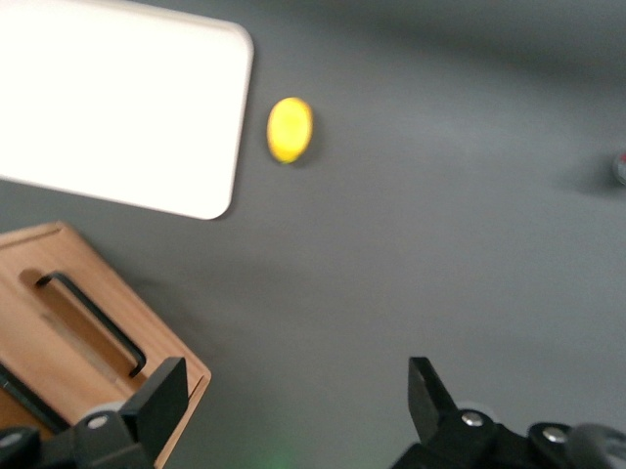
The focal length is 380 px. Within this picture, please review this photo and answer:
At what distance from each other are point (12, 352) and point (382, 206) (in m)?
0.473

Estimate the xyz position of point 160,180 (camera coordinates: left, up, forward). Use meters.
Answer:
(0.231, 0.081, 0.554)

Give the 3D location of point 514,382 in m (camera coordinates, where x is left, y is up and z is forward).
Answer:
(-0.322, -0.242, 0.612)

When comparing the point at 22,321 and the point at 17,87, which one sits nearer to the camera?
the point at 22,321

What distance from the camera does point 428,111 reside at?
0.520 metres

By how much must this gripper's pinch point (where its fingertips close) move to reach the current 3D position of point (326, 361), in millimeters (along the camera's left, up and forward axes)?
(-24, -154, 462)

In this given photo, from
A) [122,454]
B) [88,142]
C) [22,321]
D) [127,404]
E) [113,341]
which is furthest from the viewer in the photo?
[88,142]

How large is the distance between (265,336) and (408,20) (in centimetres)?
50.9

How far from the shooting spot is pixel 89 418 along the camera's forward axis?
0.098m

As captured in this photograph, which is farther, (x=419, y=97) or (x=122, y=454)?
(x=419, y=97)

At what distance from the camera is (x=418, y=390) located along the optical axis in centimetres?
12.3

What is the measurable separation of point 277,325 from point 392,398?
0.755 feet

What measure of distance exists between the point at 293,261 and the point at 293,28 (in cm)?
32.7

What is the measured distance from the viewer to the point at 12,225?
0.587 m

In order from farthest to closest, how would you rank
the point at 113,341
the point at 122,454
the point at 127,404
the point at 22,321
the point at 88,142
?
the point at 88,142
the point at 113,341
the point at 22,321
the point at 127,404
the point at 122,454

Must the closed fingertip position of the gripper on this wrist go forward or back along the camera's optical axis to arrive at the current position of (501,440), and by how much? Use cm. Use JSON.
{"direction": "back", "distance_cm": 6.3}

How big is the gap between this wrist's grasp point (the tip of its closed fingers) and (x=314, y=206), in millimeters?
414

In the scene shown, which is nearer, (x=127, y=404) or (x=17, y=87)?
(x=127, y=404)

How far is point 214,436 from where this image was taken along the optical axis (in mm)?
663

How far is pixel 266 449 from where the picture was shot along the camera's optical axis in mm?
664

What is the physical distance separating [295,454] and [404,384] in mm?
236

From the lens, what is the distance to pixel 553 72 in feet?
1.647

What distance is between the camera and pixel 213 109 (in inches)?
20.86

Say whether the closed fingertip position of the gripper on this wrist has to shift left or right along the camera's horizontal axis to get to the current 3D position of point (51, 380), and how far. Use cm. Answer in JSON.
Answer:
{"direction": "left", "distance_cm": 27.3}

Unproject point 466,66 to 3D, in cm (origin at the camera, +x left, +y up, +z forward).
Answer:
(-20.0, 22.7, 50.5)

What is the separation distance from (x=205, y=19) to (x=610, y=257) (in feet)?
2.211

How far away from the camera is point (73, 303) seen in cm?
49.4
